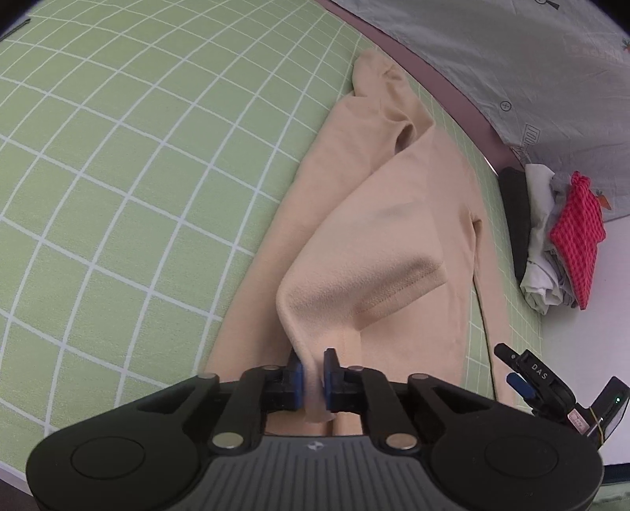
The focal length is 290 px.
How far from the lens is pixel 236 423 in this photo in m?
0.066

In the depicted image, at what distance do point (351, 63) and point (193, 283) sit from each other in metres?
0.374

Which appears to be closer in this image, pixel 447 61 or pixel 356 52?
pixel 356 52

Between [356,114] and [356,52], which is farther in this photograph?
[356,52]

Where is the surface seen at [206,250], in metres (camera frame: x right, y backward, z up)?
(-0.067, -0.172, 0.023)

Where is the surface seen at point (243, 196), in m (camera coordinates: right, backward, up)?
(-0.049, -0.193, 0.063)

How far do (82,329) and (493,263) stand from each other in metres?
0.540

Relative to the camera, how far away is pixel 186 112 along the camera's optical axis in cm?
17.6

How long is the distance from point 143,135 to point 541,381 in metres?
0.406

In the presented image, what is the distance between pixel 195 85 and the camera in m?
0.184

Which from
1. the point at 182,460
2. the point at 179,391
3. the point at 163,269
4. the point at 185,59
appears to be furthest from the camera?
the point at 185,59

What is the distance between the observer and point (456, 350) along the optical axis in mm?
314

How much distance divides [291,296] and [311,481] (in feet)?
0.335

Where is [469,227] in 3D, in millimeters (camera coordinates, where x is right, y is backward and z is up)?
(218, -369, 85)

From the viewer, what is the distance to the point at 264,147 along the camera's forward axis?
0.690ft

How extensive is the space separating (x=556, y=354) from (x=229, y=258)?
0.784m

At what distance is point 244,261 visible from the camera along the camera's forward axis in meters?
0.185

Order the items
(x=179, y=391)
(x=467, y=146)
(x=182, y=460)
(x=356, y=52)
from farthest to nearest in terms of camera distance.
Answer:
(x=467, y=146)
(x=356, y=52)
(x=179, y=391)
(x=182, y=460)

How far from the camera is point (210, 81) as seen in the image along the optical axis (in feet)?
0.629

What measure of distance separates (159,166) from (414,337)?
0.256m

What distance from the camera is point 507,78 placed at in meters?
0.390

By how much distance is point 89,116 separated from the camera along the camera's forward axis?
132 millimetres

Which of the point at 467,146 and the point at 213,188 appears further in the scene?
the point at 467,146
